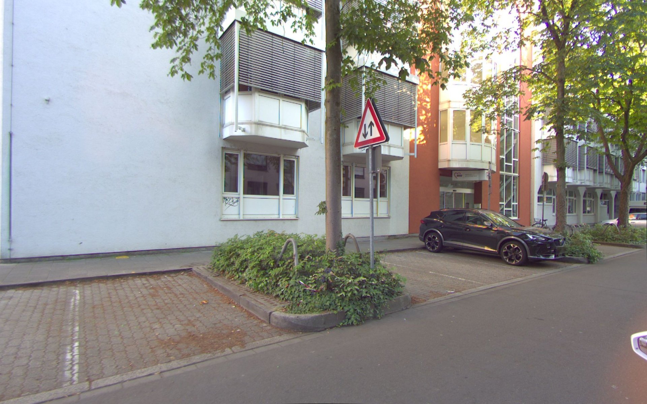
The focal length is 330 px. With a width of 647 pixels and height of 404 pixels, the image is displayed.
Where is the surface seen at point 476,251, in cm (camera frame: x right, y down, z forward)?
(519, 156, 1142)

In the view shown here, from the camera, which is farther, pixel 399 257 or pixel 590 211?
pixel 590 211

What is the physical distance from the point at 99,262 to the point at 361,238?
8.84 meters

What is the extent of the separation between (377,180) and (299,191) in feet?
13.2

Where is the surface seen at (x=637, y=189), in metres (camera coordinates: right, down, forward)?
(39.26, -1.78, 41.84)

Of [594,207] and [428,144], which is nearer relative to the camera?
[428,144]

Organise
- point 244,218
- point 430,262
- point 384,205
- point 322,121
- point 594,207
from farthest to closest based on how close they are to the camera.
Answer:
1. point 594,207
2. point 384,205
3. point 244,218
4. point 430,262
5. point 322,121

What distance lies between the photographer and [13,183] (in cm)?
731

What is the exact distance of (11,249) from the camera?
7304 mm

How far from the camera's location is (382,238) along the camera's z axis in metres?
13.6

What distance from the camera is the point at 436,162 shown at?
16.9 m

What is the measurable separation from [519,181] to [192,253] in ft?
71.8

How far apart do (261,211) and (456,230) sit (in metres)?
6.44

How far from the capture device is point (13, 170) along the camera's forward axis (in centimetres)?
731

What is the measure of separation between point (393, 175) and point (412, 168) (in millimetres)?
1777

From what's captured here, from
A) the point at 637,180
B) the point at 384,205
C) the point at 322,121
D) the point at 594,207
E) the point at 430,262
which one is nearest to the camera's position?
the point at 322,121

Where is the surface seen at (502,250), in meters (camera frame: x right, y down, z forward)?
(5.20, 1.30, 9.75)

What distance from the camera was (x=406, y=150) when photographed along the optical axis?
1349 cm

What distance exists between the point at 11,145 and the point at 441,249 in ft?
39.7

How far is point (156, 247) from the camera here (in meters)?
9.01

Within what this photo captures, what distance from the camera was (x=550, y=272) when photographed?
7.95 metres

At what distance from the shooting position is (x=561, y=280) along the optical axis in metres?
7.15

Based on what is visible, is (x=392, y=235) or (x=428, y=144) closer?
(x=392, y=235)
